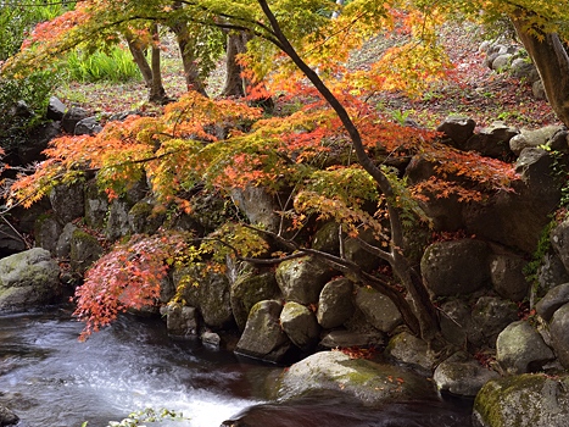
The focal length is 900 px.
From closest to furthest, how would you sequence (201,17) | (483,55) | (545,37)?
(201,17) → (545,37) → (483,55)

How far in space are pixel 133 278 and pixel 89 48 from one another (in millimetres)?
2187

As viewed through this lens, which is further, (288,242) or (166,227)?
(166,227)

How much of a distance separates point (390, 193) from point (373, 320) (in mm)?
1773

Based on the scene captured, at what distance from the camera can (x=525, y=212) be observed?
7.78m

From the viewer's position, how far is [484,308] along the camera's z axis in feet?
26.1

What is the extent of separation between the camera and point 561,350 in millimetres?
7204

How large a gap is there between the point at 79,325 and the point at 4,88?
11.3 ft

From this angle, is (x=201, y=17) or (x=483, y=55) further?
(x=483, y=55)

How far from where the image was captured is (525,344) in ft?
24.4

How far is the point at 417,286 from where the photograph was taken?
787 centimetres

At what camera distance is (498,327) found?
7.87 m

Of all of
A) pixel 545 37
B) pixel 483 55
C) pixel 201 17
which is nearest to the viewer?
pixel 201 17

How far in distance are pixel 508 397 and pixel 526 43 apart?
3.00 meters

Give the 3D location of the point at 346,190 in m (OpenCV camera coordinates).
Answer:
(0.53, -0.19, 7.70)

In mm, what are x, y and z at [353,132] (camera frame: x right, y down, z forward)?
(530, -617, 6811)

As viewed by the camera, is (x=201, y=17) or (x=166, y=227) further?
(x=166, y=227)

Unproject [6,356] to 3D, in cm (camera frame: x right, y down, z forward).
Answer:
(-275, 142, 941)

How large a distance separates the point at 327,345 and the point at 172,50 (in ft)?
27.5

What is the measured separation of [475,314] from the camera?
8.01 meters

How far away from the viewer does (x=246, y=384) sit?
8.40m

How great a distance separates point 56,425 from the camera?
7838 mm

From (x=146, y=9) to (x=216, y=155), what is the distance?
1480mm
